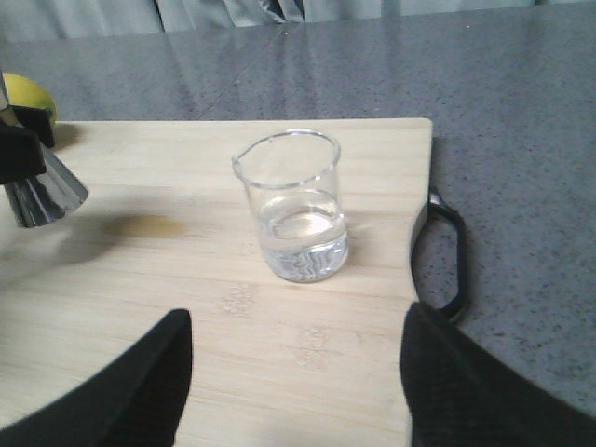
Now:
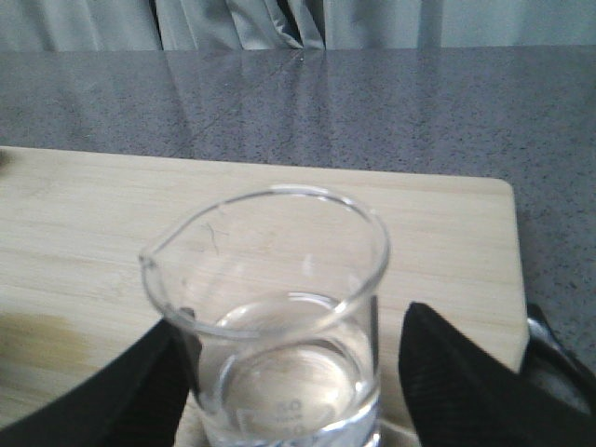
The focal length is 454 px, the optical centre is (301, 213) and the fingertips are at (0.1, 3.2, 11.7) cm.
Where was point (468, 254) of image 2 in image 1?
[398, 163]
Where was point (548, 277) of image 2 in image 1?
[451, 175]
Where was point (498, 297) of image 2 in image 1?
[413, 183]
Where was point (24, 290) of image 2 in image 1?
[134, 204]
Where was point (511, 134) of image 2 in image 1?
[444, 86]
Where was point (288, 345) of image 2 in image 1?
[299, 210]
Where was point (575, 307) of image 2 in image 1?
[463, 189]
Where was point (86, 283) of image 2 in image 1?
[171, 198]
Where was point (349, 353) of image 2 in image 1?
[327, 211]
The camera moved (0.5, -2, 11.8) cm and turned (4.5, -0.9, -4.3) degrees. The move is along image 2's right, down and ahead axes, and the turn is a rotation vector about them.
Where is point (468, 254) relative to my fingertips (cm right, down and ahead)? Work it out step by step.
Match in image 1: (398, 163)
Lens distortion: small
With the camera's turn undone = (398, 163) rotated by (-4.5, 0.9, 4.3) degrees = (407, 206)
Shift in x = 407 - 468 = -61 px
Pixels from centre = 407 - 301 = 106 px
Depth = (focal length * move right - pixels from centre * move ahead) / shift = (454 * 0.5 - 106 * 11.8) / (-61) = (227 - 1250.8) / (-61) = -1023.8 / (-61) = 16.8 cm
Right of the camera = (x - centre x) * depth / focal length = (468 - 301) * 16.8 / 454 = 6.2 cm
Down from the camera = (y - centre y) * depth / focal length = (254 - 213) * 16.8 / 454 = 1.5 cm
Offset = (right, down, depth) - fingertips = (6.2, 1.5, 16.8) - (0.1, 3.2, 11.7) = (6.1, -1.7, 5.1) cm
Between the fingers? no
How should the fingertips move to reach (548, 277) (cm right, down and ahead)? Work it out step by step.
Match in image 1: (451, 175)
Lens distortion: small
With the camera's turn undone = (451, 175) rotated by (-4.5, 0.9, 4.3) degrees = (460, 222)
Shift in x = 460 - 548 = -88 px
Pixels from centre = 460 - 301 = 159 px
Depth = (focal length * move right - pixels from centre * move ahead) / shift = (454 * 0.5 - 159 * 11.8) / (-88) = (227 - 1876.2) / (-88) = -1649.2 / (-88) = 18.7 cm
Right of the camera = (x - centre x) * depth / focal length = (548 - 301) * 18.7 / 454 = 10.2 cm
Down from the camera = (y - centre y) * depth / focal length = (277 - 213) * 18.7 / 454 = 2.6 cm
Offset = (right, down, depth) - fingertips = (10.2, 2.6, 18.7) - (0.1, 3.2, 11.7) = (10.1, -0.6, 7.0) cm
Between the fingers? no
